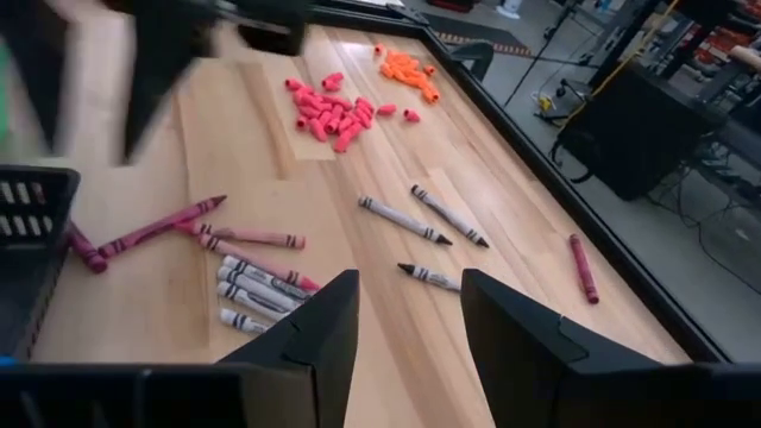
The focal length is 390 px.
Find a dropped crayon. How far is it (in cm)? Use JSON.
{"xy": [432, 202], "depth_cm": 37.3}
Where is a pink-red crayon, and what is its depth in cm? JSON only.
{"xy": [583, 266], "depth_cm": 37.6}
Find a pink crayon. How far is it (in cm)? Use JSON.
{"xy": [209, 241], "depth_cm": 26.9}
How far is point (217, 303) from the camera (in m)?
0.246
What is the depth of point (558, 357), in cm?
6.0
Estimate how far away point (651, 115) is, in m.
2.016
